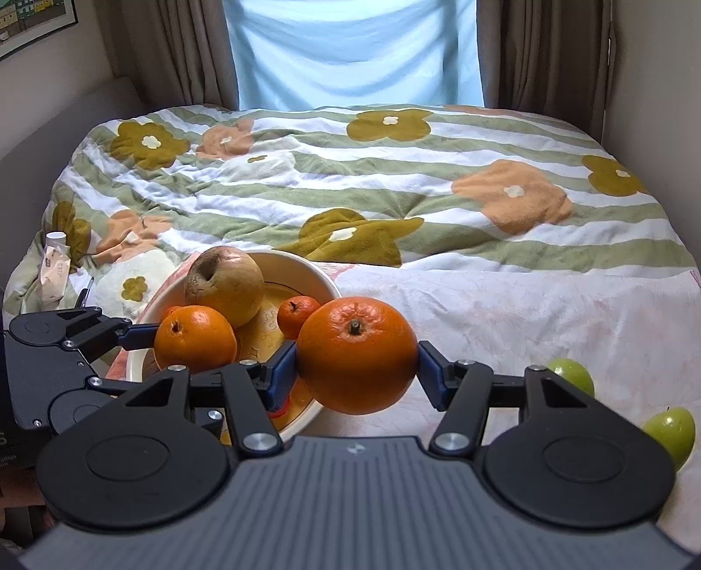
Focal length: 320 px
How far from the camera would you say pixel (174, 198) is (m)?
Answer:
0.866 m or so.
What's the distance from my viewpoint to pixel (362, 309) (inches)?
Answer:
About 5.1 in.
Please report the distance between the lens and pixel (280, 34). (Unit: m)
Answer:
Its depth is about 1.167 m.
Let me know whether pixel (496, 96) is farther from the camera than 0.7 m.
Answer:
Yes.
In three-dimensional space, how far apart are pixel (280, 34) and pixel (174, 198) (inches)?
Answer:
approx 36.2 in
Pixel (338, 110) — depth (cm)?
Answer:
About 108.2 cm.
